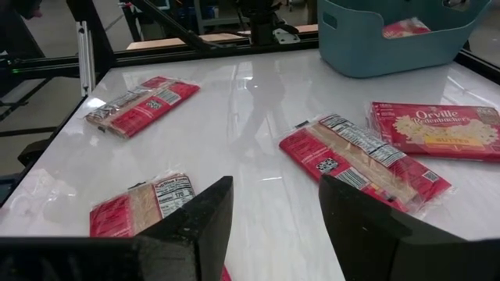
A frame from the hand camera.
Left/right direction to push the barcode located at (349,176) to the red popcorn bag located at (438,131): right.
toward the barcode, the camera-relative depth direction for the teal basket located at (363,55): closer
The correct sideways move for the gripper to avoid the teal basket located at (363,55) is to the left.
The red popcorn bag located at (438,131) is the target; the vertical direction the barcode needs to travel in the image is up.
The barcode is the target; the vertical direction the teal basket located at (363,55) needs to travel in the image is down.
